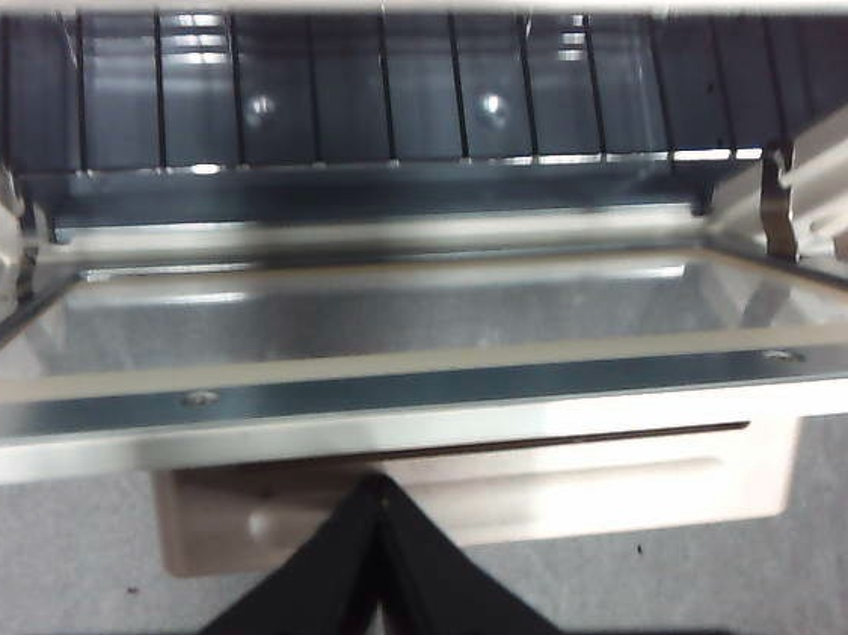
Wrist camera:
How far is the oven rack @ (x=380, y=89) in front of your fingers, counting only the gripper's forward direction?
0.181 m
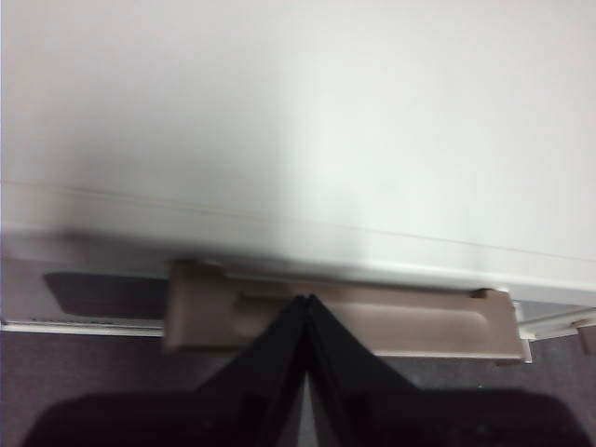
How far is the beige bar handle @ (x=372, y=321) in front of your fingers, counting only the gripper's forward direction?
0.020 m
